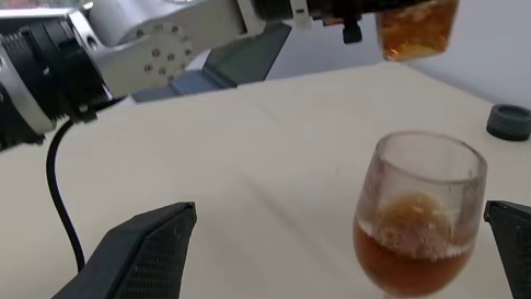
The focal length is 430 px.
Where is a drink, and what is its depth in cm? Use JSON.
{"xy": [406, 251], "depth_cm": 21.7}
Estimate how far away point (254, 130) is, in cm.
61.7
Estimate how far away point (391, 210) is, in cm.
21.9
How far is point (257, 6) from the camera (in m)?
0.275
